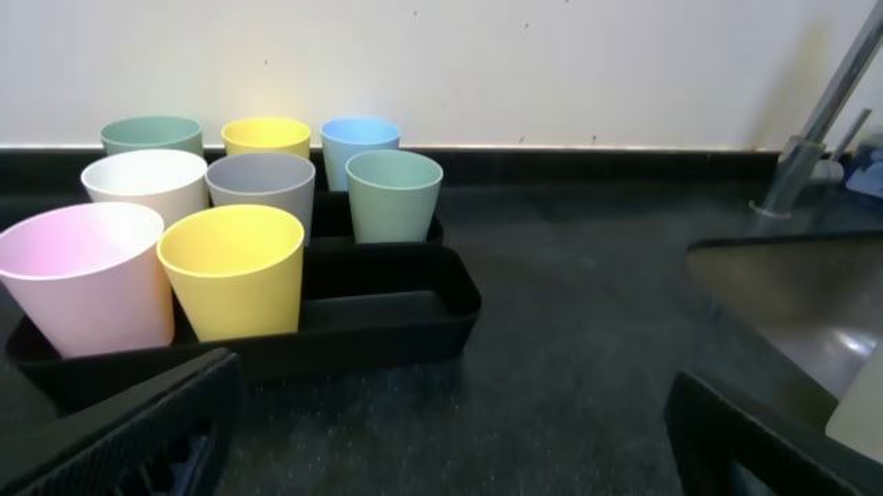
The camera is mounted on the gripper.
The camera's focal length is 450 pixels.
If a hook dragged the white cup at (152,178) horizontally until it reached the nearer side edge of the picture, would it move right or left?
left
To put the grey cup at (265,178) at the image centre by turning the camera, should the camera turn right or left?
left
